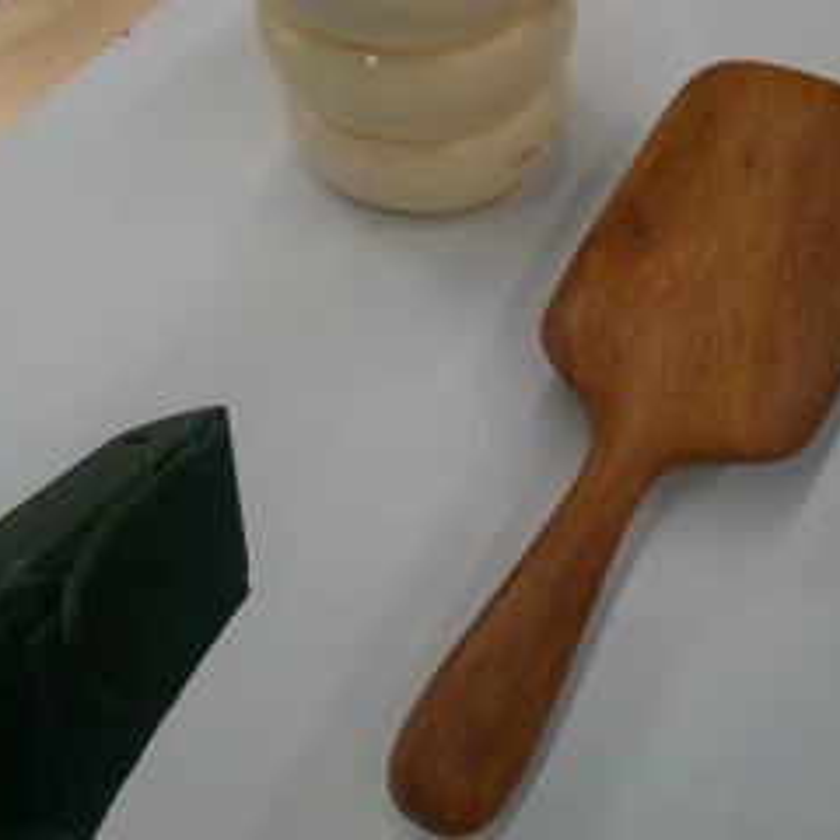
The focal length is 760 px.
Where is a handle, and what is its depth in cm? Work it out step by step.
Pixel: (477, 719)
Edge pixels: (480, 614), (569, 663)
Span in the image = sqrt((569 - 480)**2 + (663 - 614)**2) = 102 px
Physical span ~ 2.4 cm
Depth = focal length * physical span / span in the image = 760 * 2.4 / 102 = 17.9 cm
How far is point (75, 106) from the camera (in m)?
0.303
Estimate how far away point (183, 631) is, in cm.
7.8
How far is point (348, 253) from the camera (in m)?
0.266
